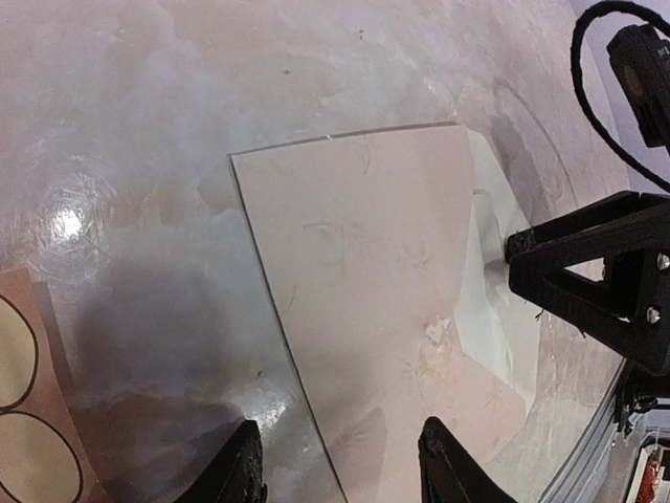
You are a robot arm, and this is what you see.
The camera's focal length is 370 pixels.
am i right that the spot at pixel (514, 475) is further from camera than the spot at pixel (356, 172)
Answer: yes
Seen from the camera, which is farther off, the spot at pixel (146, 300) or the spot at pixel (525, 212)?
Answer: Probably the spot at pixel (525, 212).
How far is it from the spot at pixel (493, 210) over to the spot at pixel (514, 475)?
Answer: I get 15.9 centimeters.
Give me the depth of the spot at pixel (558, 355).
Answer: It's about 21.5 centimeters away.
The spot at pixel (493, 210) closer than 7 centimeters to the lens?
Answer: no
